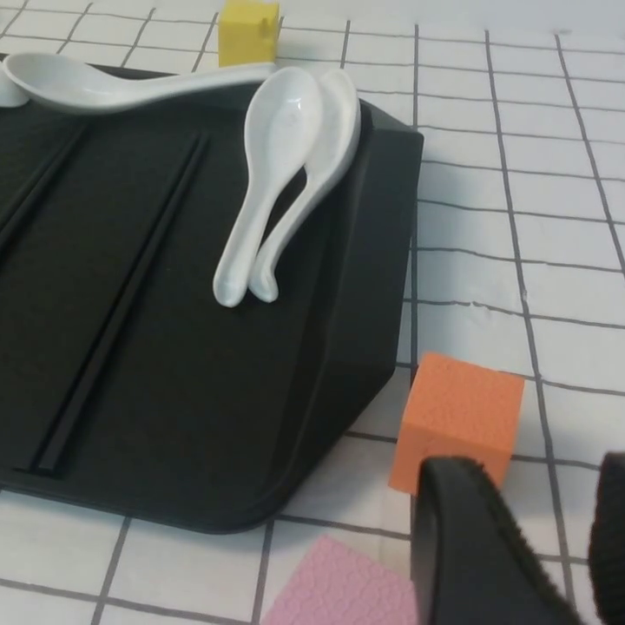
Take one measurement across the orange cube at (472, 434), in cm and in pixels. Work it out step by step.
Real span ~ 3.1 cm
Endpoints: (402, 419), (514, 444)
Span in pixels = sqrt((514 - 402)**2 + (444 - 419)**2) = 115 px
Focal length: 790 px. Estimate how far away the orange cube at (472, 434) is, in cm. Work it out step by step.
Depth = focal length * real span / span in pixels = 790 * 3.1 / 115 = 21.3 cm
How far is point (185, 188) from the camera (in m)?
0.400
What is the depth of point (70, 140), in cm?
43.8
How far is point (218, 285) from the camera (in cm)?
33.6
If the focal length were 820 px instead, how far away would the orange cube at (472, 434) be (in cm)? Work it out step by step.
Depth = focal length * real span / span in pixels = 820 * 3.1 / 115 = 22.1 cm
